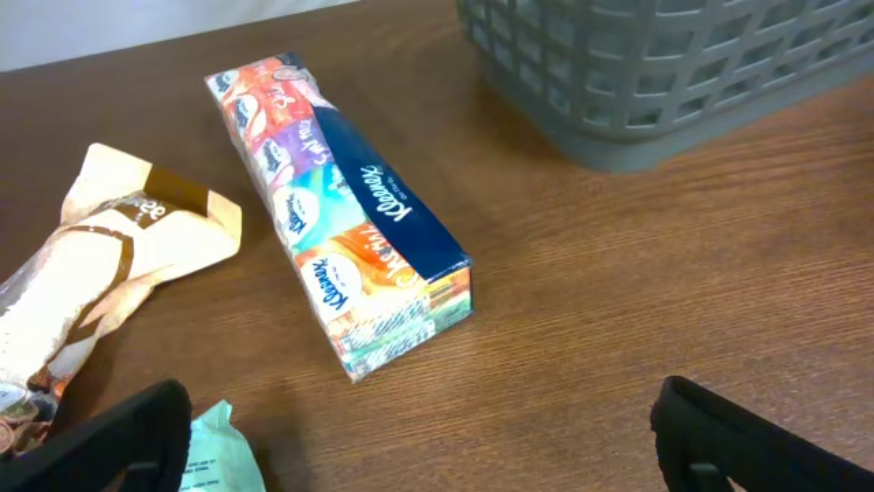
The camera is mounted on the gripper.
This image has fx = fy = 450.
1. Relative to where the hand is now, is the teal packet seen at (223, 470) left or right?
left
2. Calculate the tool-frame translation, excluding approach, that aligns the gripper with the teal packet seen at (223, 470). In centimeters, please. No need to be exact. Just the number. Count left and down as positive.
[+9, +9]
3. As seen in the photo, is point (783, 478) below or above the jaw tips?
Below
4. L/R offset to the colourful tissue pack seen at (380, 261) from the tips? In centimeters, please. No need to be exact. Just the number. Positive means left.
+3
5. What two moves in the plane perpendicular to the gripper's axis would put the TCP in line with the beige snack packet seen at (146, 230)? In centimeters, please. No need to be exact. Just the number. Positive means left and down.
[+18, +4]
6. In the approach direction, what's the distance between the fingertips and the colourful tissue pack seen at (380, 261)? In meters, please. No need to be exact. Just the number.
0.11
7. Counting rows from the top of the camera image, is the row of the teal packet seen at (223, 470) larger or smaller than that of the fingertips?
Larger
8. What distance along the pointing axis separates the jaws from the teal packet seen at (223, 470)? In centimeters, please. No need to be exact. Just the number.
5
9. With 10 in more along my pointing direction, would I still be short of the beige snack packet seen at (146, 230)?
No
